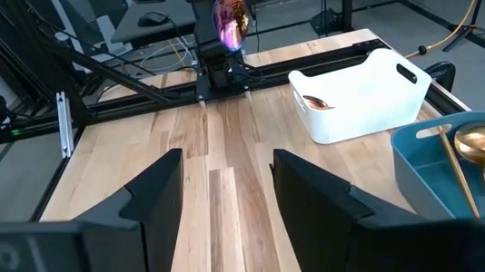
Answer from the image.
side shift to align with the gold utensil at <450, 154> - 30.8 cm right.
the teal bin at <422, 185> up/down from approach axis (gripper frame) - 14.1 cm down.
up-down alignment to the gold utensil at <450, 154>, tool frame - 13.3 cm down.
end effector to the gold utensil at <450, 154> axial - 23.7 cm.
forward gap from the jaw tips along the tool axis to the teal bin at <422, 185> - 18.1 cm.
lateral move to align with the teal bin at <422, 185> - 23.5 cm right.
